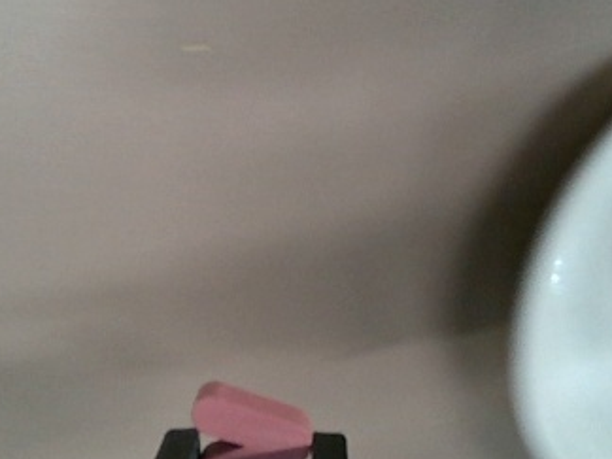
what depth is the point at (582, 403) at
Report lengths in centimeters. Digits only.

25.4

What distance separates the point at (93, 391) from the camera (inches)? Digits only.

9.4

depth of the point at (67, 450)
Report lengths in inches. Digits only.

9.7

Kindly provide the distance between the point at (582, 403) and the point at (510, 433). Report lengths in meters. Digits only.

0.029

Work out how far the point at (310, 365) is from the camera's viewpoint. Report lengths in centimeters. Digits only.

24.6

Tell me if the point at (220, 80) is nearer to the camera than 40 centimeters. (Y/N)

Y

